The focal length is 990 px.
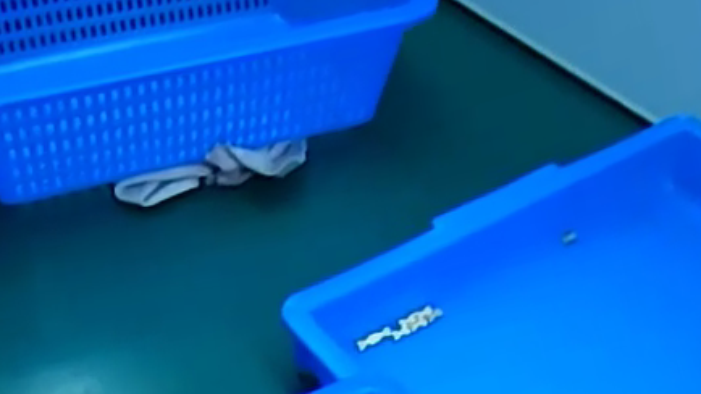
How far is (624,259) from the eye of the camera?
0.616 metres

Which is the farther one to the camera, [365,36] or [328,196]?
[328,196]

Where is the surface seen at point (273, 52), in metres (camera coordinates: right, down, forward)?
(-0.043, -0.080, 0.548)

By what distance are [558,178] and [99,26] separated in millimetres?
359

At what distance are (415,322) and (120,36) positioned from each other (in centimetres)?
34.6

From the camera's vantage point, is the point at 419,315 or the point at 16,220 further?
the point at 16,220

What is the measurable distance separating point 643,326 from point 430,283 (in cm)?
17.1

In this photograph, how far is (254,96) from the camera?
1.874ft

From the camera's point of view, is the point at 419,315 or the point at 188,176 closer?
the point at 419,315

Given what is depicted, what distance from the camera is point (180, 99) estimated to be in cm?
55.1

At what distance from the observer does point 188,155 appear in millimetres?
587

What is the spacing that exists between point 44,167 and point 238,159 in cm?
11.2

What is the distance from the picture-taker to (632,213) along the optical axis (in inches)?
23.90

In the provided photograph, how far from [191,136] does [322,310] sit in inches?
6.07

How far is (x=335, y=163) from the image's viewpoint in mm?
634

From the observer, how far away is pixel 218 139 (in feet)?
1.936

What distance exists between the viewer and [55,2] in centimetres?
69.8

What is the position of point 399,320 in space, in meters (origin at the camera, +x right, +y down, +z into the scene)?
(0.025, 0.064, 0.518)

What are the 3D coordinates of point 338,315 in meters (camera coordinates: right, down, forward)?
(-0.006, 0.058, 0.490)

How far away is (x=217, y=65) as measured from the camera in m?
0.538
